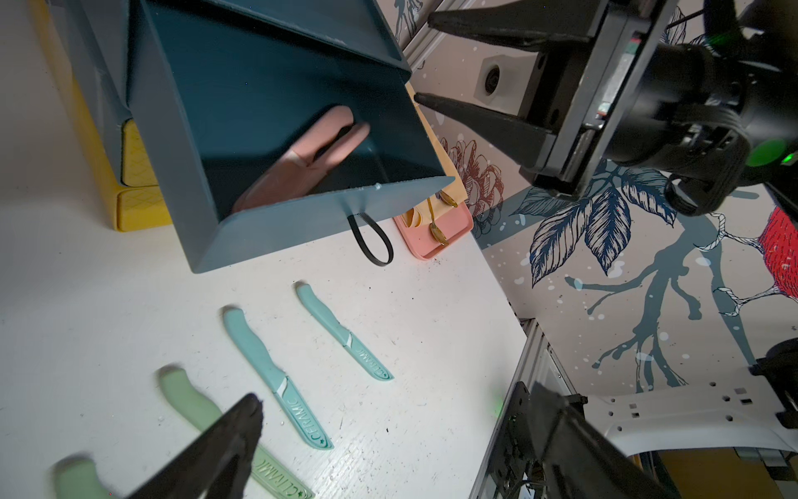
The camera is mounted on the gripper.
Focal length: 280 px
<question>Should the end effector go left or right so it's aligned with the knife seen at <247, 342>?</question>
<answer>left</answer>
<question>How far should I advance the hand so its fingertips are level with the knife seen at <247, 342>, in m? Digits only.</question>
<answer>0.144</answer>
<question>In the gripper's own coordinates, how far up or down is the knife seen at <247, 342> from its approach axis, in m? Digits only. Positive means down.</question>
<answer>0.118</answer>
